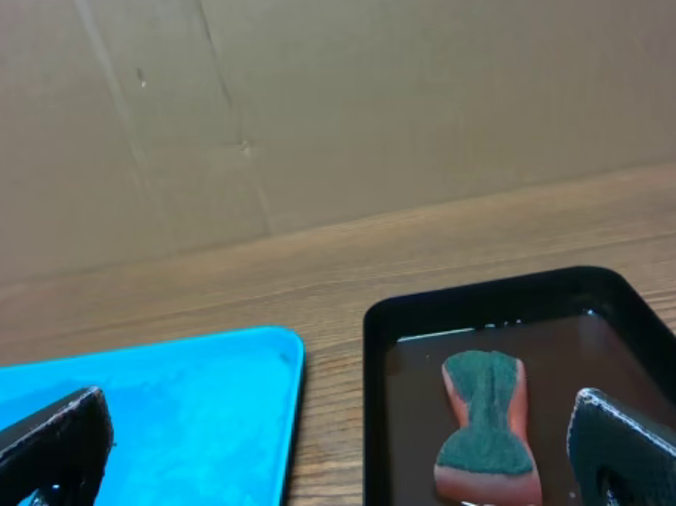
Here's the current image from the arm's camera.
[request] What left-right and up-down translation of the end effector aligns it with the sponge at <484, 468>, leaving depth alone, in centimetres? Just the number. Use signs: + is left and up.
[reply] -7.5, -13.9
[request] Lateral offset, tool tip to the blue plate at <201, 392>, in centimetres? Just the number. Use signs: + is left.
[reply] 11.2
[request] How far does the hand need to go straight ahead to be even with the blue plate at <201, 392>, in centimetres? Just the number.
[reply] 22.9
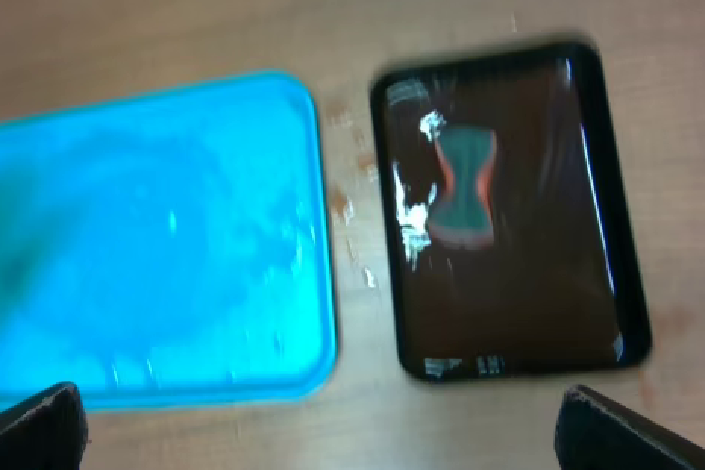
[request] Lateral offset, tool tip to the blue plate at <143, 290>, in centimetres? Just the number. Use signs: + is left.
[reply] 17.6
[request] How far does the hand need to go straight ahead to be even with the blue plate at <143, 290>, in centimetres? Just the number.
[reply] 34.5
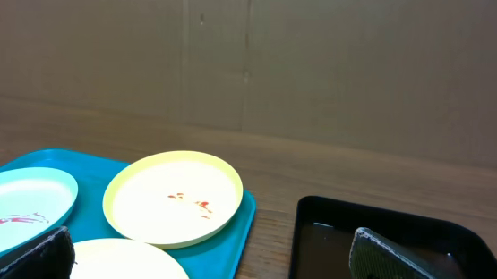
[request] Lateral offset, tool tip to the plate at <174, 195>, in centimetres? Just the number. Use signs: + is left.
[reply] 5.3
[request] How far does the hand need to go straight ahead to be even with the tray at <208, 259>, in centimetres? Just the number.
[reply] 16.1
